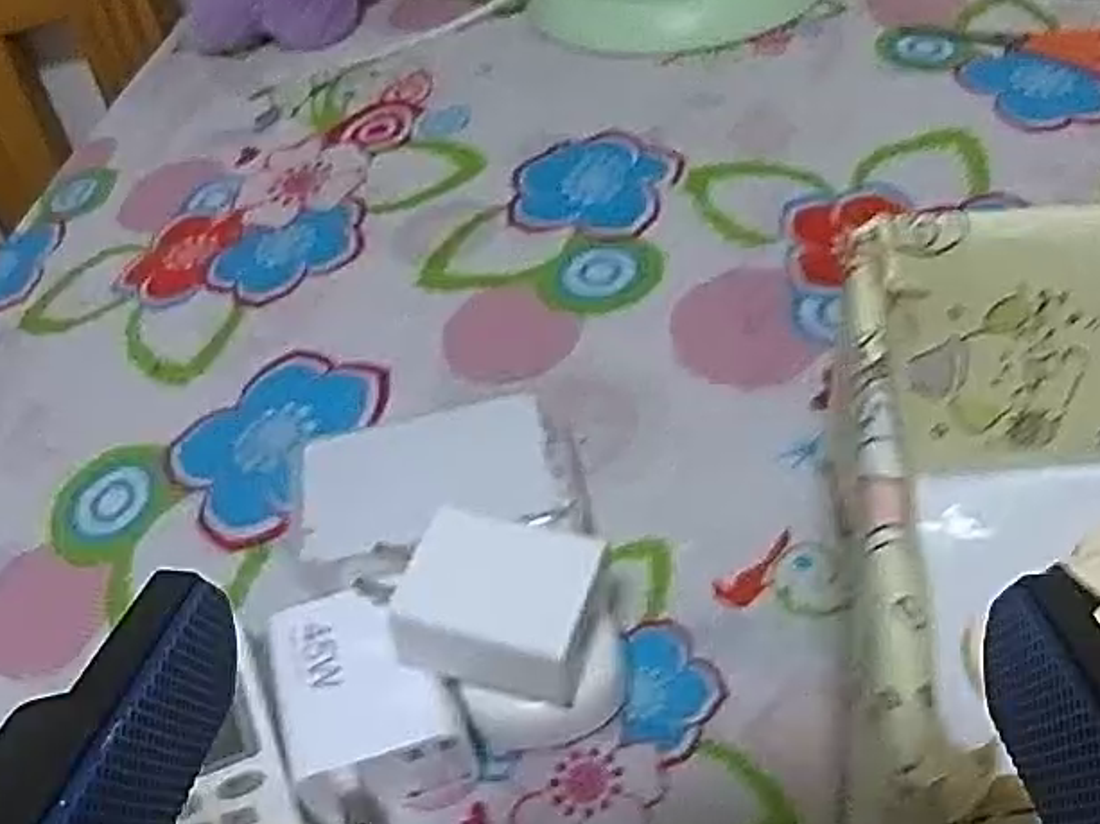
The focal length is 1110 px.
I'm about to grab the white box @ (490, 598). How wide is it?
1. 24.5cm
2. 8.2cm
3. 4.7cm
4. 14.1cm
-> 3
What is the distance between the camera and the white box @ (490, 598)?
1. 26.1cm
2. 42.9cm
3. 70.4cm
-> 1
